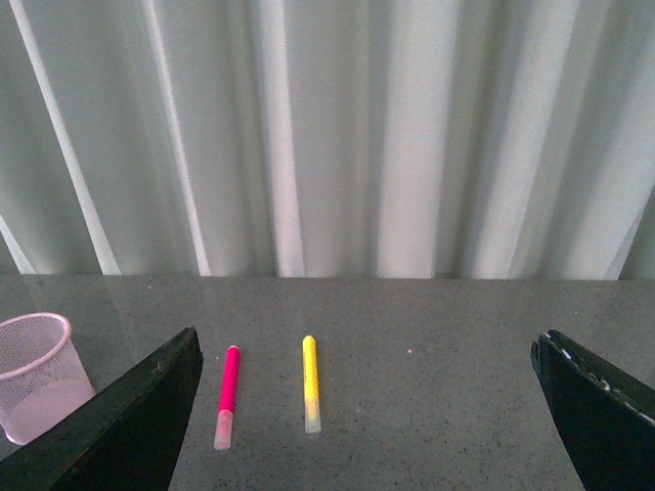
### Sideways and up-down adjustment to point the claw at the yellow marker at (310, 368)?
Left by 2.9 cm / down by 28.2 cm

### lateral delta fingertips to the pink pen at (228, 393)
Left by 11.5 cm

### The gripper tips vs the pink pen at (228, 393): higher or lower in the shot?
Higher

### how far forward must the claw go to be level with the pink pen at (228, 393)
~22.4 cm

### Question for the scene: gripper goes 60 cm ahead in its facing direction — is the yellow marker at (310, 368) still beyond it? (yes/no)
No

